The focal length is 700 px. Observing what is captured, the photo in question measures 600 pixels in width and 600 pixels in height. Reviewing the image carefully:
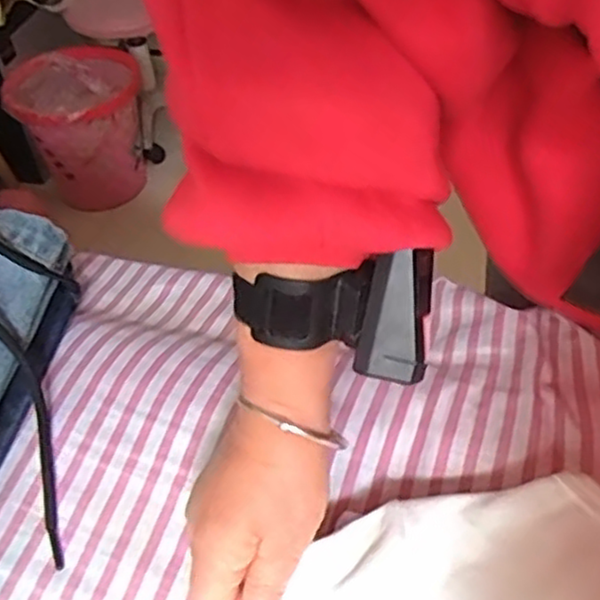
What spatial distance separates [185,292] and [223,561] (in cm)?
24.5

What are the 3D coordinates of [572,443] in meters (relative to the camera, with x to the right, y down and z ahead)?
(0.161, 0.084, 0.419)

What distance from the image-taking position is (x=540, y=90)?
14.01 inches

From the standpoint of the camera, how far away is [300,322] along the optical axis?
13.06 inches

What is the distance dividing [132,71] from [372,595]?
55.25 inches

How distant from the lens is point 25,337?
45.0cm

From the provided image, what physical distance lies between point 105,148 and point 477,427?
128.1 cm

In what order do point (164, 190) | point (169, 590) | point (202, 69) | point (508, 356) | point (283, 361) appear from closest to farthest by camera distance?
point (202, 69) → point (283, 361) → point (169, 590) → point (508, 356) → point (164, 190)

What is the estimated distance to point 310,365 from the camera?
0.344 meters

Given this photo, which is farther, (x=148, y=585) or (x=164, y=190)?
(x=164, y=190)

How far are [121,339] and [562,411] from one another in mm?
293

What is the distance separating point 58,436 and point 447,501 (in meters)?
0.233

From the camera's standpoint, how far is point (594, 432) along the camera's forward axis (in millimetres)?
423

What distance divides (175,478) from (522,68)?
298mm

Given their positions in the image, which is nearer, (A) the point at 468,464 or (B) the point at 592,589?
(B) the point at 592,589

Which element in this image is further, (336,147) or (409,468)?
(409,468)

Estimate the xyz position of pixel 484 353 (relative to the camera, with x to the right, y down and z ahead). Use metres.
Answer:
(0.125, 0.035, 0.477)

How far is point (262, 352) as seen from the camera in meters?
0.340

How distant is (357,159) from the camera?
0.294m

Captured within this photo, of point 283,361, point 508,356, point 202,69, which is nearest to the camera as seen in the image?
point 202,69

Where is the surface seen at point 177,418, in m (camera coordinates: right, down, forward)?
(-0.075, 0.072, 0.439)

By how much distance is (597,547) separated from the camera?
359 mm

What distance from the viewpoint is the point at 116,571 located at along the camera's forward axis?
0.390 metres
